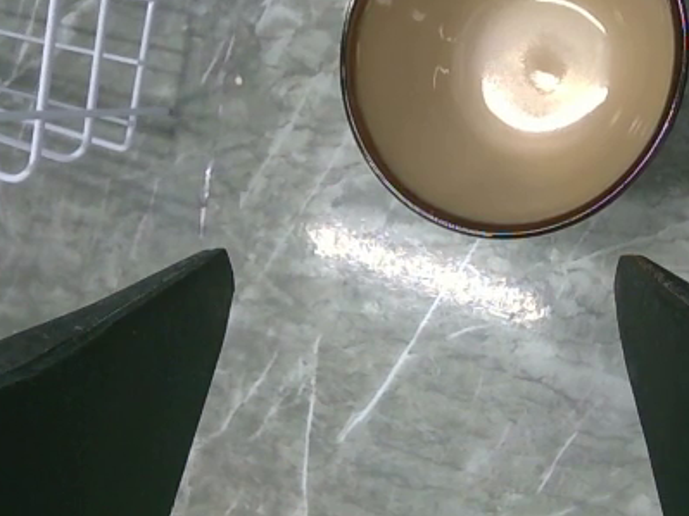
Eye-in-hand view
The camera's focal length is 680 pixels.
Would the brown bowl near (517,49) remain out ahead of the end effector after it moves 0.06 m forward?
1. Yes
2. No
1
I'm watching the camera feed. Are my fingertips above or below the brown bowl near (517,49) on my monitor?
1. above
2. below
2
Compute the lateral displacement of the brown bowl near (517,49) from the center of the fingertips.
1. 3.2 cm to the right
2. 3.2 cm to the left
1
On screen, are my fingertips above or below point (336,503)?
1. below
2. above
2
